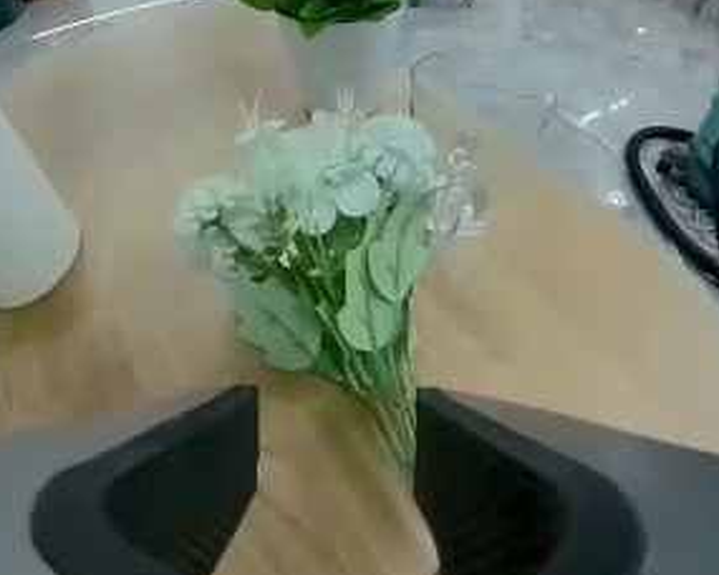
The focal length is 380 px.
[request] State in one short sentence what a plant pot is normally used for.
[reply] A plant pot is normally used for holding a growing or decorative plant.
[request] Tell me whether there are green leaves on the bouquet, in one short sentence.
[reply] Yes, the bouquet has green leaves.
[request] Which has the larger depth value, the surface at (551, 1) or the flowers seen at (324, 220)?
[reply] surface at (551, 1)
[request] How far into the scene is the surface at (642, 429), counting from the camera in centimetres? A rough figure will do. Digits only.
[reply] 18
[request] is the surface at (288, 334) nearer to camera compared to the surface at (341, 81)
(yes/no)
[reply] yes
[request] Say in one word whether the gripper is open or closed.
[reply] Open
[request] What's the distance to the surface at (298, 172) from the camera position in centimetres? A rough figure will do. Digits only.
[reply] 17
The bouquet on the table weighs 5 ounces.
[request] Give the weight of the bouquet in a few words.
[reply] 5 ounces
